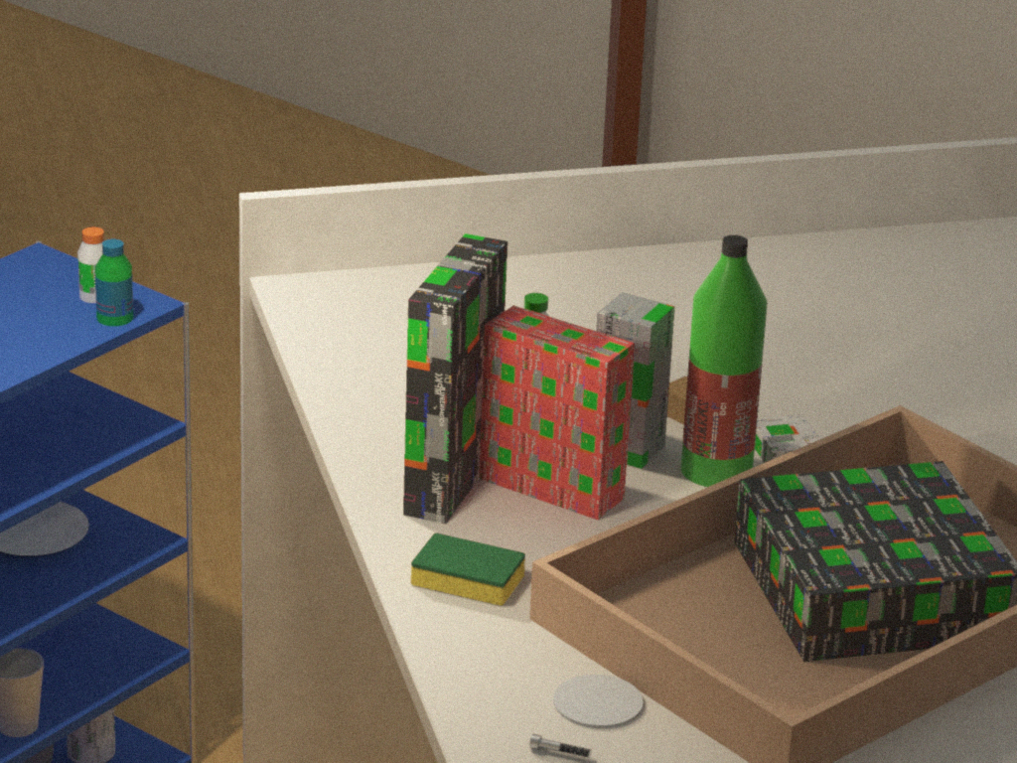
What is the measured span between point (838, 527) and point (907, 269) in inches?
34.88

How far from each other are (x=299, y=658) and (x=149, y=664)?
27.3cm

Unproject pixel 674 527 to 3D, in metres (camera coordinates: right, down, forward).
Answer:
(0.191, 0.167, 3.384)

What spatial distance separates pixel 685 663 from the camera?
121.91 inches

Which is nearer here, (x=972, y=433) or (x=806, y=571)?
(x=806, y=571)

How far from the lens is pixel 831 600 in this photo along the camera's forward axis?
3.197 m

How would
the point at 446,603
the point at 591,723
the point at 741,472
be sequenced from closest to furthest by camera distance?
1. the point at 591,723
2. the point at 446,603
3. the point at 741,472

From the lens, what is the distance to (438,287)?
3.372 meters

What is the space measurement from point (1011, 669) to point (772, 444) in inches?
19.41

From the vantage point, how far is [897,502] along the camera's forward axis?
11.058 feet

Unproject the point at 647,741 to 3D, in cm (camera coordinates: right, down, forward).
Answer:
(14.5, 37.7, 309.0)

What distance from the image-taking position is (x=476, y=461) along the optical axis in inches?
139.19

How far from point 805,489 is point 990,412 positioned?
467 mm

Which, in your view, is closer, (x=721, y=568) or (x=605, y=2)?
(x=721, y=568)

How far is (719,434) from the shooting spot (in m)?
3.528

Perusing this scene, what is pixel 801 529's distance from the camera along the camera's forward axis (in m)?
3.310

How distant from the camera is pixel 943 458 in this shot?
3.563 meters
